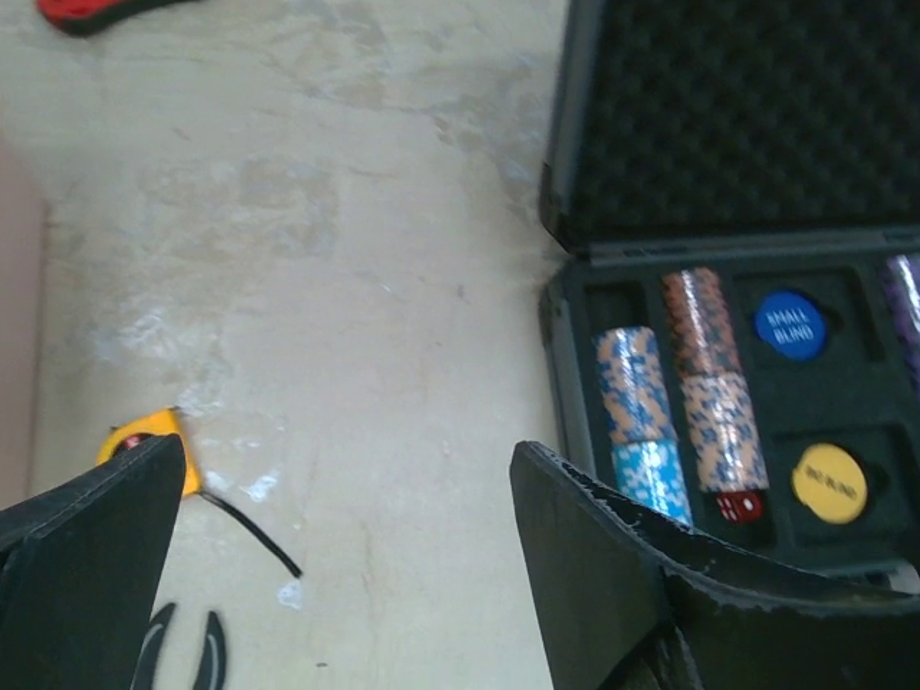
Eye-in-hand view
Q: How far sideways must you move the gripper to be aligned with the blue disc @ [789, 324]? Answer in a sentence.
A: I'd say 0.290 meters to the right.
Q: How distant is the black case @ [765, 143] from the gripper fingertips? Tell me briefly.
A: Approximately 0.391 meters.
Q: Suppose you drive the end effector forward by 0.1 meters. Would you still come up short of the blue disc @ [789, 324]? Reply YES or NO.
A: YES
